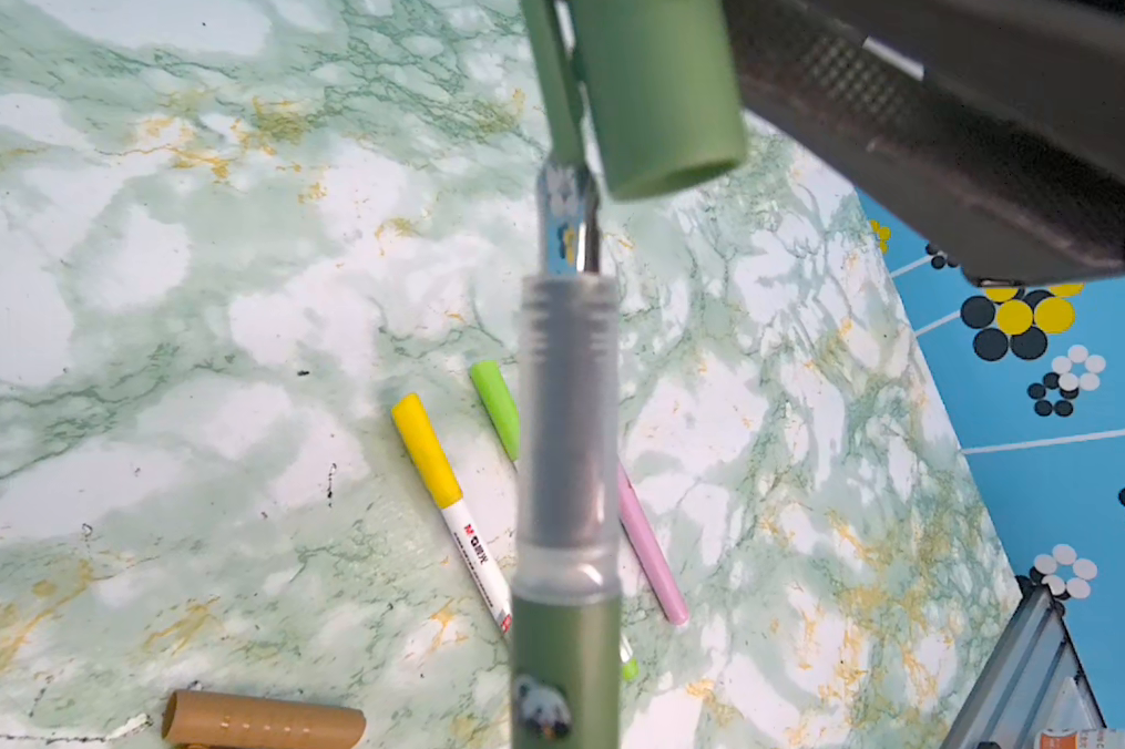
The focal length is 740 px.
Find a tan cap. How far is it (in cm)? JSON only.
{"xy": [227, 728], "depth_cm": 21.1}
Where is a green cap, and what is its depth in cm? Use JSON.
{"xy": [486, 372], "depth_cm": 31.2}
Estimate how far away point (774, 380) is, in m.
0.471
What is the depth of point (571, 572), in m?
0.072
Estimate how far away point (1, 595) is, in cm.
19.5
